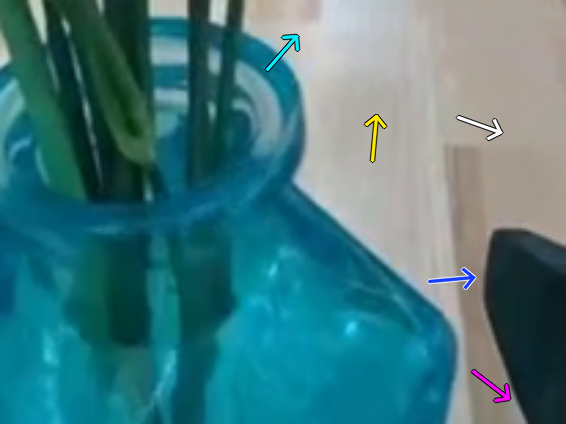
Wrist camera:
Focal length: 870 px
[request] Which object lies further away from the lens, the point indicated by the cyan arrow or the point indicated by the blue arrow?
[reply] the point indicated by the cyan arrow
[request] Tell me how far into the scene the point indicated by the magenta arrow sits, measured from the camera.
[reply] 9.1 inches
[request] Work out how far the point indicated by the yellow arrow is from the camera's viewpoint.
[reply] 12.5 inches
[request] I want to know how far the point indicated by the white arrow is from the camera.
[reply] 12.1 inches
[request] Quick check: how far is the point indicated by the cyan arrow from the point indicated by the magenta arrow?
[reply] 7.0 inches
